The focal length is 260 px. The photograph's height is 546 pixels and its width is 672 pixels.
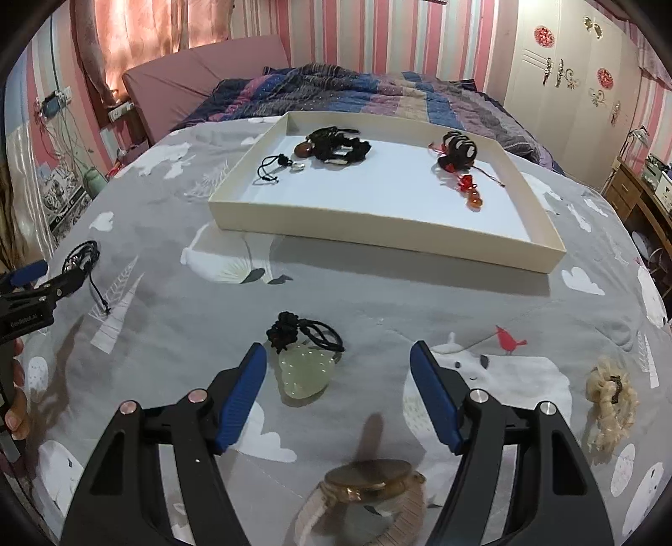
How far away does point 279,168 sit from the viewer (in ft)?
0.933

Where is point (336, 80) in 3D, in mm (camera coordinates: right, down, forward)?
(-5, -1268, 1332)

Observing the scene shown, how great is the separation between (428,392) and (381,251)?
5.21 inches

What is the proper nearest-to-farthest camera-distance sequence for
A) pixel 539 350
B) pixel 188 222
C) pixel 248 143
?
pixel 539 350, pixel 188 222, pixel 248 143

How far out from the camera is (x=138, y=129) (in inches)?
38.84

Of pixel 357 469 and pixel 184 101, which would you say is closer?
pixel 357 469

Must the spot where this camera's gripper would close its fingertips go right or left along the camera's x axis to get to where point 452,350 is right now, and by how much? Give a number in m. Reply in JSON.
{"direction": "right", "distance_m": 0.076}

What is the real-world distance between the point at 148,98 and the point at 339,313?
1648mm

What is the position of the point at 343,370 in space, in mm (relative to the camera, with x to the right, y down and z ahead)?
(4, 57, 149)

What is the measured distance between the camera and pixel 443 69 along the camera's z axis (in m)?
1.865

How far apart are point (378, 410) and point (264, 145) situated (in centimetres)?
30.4

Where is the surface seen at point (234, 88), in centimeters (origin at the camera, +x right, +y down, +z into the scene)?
(-65.5, -119.9, 124.0)

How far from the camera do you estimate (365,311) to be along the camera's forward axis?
17.4 cm

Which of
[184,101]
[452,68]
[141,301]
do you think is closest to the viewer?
[141,301]

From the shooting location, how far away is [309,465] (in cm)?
11.4

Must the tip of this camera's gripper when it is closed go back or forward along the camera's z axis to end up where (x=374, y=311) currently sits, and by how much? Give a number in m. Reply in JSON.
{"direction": "forward", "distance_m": 0.045}

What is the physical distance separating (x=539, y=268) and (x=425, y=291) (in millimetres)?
129

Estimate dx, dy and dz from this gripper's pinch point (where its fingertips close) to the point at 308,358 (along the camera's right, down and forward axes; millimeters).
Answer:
(-18, 12, 18)

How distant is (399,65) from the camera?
1.972 metres

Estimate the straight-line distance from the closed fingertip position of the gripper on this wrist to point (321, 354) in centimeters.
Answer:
2.5

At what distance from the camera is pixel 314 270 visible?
19.5cm

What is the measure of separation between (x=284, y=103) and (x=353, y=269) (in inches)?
54.13

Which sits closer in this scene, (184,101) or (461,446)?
(461,446)

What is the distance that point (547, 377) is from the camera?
0.136 m

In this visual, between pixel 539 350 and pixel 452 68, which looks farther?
pixel 452 68

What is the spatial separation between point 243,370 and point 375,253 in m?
0.142

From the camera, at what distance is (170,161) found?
1.068 feet
